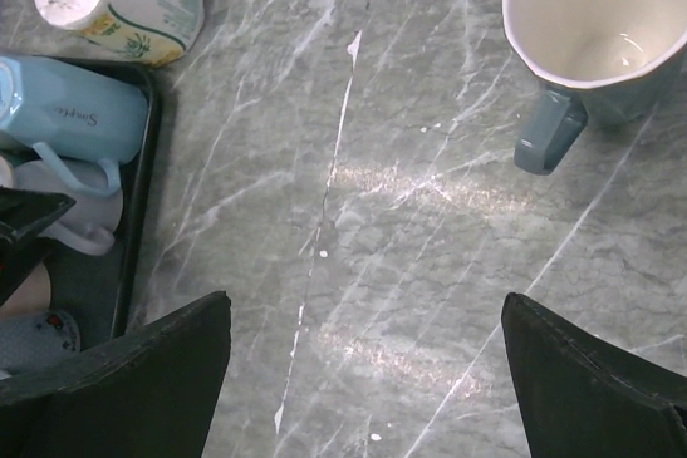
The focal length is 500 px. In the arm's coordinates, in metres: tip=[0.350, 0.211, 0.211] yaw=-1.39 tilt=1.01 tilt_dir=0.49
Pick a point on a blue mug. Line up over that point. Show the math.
Blue mug: pixel (60, 108)
Going straight down, the gripper lands at: (510, 289)
Gap right in the image ~ -0.342 m
Gap up in the image ~ 0.146 m
Image right, in the arm's axes = (cos(yaw), sin(yaw)) = (cos(-1.39), sin(-1.39)) = (0.180, -0.984)
Image up, in the arm's axes = (-sin(yaw), cos(yaw)) = (0.984, 0.180)
Move = gap right * image right + gap up * image up = -0.342 * (0.180, -0.984) + 0.146 * (0.984, 0.180) = (0.082, 0.363) m
Goal = tip + move = (0.350, 0.211) + (0.082, 0.363) = (0.432, 0.574) m
Distance to move = sqrt(0.082**2 + 0.363**2) = 0.372 m
Lined up before the move (within 0.02 m)? 0.372 >= 0.02, so no
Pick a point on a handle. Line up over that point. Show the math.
Handle: pixel (557, 123)
Going straight down, the gripper lands at: (510, 289)
Gap right in the image ~ 0.044 m
Gap up in the image ~ 0.077 m
Image right, in the arm's axes = (cos(yaw), sin(yaw)) = (cos(-1.39), sin(-1.39)) = (0.180, -0.984)
Image up, in the arm's axes = (-sin(yaw), cos(yaw)) = (0.984, 0.180)
Move = gap right * image right + gap up * image up = 0.044 * (0.180, -0.984) + 0.077 * (0.984, 0.180) = (0.084, -0.029) m
Goal = tip + move = (0.350, 0.211) + (0.084, -0.029) = (0.434, 0.182) m
Distance to move = sqrt(0.084**2 + (-0.029)**2) = 0.089 m
Lined up before the move (within 0.02 m)? 0.089 >= 0.02, so no
